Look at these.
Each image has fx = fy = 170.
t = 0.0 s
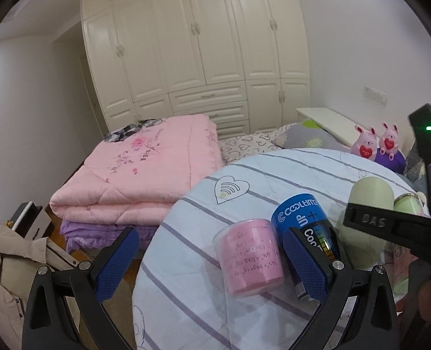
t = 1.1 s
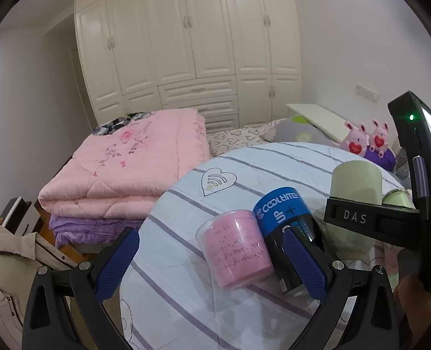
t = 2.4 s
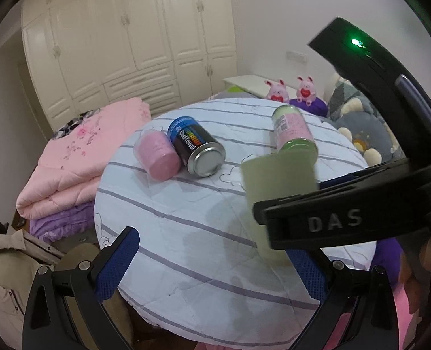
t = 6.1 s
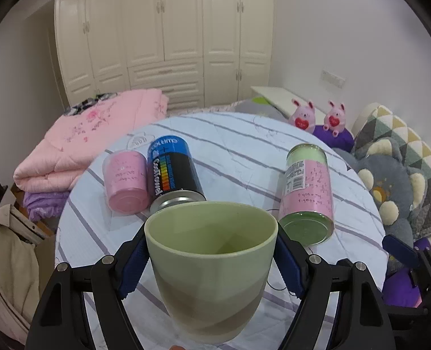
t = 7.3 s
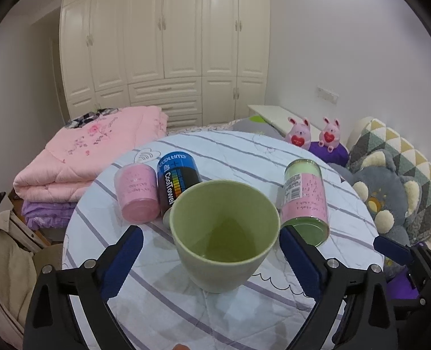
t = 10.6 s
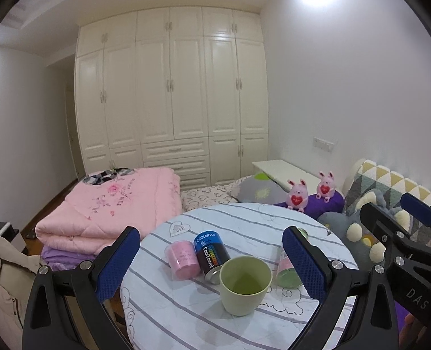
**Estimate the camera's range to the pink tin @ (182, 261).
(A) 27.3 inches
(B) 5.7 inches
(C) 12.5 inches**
C

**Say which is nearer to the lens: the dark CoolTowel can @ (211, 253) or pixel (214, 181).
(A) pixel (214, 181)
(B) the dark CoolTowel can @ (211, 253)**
B

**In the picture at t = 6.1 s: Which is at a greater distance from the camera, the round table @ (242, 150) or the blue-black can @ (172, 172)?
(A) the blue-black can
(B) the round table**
B

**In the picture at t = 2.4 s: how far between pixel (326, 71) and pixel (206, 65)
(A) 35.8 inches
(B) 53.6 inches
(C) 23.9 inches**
B

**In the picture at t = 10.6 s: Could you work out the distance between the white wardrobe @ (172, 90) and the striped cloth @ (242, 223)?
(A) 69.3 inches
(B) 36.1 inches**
A

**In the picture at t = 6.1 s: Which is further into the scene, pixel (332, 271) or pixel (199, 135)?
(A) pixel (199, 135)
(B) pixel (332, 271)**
A

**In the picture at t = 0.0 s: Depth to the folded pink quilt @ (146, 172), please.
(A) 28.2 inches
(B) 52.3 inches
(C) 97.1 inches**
A

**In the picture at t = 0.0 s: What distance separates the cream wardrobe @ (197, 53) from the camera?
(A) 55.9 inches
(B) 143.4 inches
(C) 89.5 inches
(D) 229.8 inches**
A

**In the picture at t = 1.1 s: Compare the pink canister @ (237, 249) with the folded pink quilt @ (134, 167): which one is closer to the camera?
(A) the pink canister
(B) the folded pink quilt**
A

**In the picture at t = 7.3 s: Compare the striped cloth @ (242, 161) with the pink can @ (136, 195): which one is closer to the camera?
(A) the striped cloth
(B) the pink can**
B

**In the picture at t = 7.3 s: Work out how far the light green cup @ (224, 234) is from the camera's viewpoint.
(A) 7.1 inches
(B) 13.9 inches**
A

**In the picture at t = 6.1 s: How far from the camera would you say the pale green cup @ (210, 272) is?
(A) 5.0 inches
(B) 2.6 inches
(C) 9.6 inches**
B

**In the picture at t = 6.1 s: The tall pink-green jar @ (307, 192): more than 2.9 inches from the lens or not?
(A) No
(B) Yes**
B

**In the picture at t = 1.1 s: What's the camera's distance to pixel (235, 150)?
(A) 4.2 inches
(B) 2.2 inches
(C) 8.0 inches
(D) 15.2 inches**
D

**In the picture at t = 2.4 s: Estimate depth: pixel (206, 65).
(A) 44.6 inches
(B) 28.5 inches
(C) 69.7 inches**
C

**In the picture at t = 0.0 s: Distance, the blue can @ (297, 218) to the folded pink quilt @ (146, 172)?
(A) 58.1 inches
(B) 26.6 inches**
B

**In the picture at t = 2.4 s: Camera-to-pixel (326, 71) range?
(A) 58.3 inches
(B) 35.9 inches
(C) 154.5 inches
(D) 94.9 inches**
B

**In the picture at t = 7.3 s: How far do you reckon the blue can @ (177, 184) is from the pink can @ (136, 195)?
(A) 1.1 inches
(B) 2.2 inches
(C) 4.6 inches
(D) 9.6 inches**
B

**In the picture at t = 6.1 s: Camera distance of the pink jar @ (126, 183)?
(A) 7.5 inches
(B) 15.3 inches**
A

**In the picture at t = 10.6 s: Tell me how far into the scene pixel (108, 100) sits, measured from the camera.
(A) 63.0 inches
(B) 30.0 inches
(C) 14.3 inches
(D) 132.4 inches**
A

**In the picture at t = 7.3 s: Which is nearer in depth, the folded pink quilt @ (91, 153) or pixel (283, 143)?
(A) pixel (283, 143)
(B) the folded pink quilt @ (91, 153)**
A

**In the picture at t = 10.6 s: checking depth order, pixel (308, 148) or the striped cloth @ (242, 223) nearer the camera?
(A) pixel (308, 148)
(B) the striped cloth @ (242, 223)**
B

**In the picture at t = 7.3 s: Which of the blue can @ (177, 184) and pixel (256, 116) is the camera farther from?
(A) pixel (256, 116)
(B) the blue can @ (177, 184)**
A

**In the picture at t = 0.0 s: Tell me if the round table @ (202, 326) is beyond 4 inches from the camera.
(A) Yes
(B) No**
A

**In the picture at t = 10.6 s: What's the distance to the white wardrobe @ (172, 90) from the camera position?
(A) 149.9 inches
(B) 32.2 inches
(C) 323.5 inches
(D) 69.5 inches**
D

